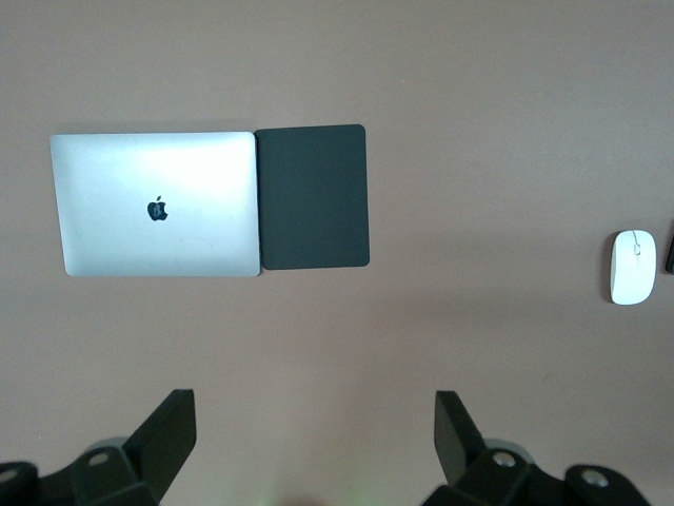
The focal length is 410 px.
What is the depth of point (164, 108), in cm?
58.8
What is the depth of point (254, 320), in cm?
63.9
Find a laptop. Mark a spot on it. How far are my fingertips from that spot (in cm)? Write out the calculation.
Where the fingertips would meet: at (314, 412), depth ~ 16.4 cm
Laptop: at (153, 205), depth ~ 60.3 cm
Ahead = object depth - fingertip depth = 60.3 - 16.4 = 43.9 cm
Right of the fingertips ~ -26.7 cm
Down from the fingertips ~ -14.0 cm
Straight-line distance = sqrt(ahead**2 + right**2 + down**2) = sqrt(43.9**2 + (-26.7)**2 + (-14.0)**2) = 53.3 cm
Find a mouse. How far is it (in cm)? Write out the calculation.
Position in the image: (633, 263)
Edges: (633, 230), (633, 304)
Apparent size = 304 - 230 = 74 px
Physical size ~ 11.2 cm
Distance from the camera = focal length * physical size / apparent size = 410 * 11.2 / 74 = 62.1 cm
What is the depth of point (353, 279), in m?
0.62
